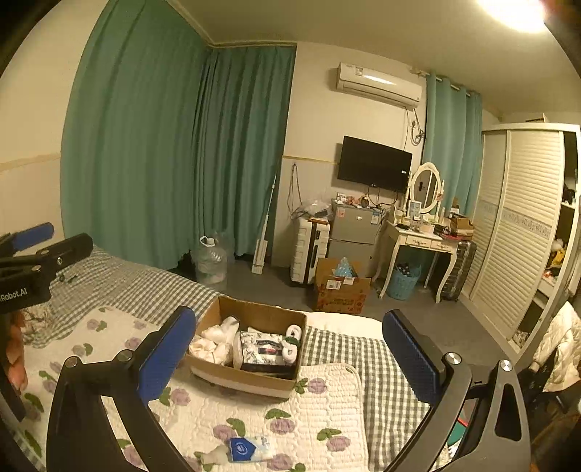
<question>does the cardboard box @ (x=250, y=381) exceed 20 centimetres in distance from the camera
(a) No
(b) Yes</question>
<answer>(b)</answer>
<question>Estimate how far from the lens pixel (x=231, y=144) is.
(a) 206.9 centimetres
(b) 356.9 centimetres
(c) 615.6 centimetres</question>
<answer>(a)</answer>
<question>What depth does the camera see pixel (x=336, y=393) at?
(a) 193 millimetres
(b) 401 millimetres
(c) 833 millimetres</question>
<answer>(b)</answer>
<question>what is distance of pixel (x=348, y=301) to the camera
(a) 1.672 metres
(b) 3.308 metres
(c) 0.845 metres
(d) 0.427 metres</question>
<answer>(a)</answer>
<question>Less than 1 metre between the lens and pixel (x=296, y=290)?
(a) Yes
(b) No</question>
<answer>(b)</answer>
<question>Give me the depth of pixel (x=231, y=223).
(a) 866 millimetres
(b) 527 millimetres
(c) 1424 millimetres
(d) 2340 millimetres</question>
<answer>(d)</answer>
